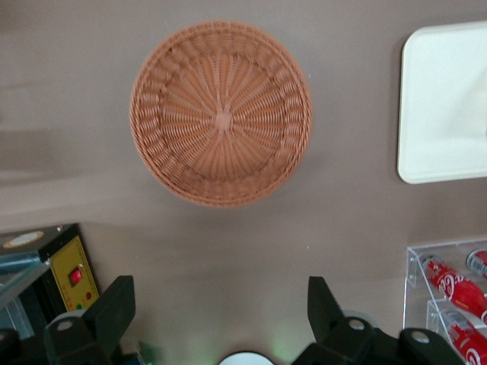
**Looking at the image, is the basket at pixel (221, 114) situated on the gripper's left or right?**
left

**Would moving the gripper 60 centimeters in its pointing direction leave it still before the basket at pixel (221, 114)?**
No.

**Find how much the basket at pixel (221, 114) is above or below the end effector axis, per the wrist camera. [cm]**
up: 11.8

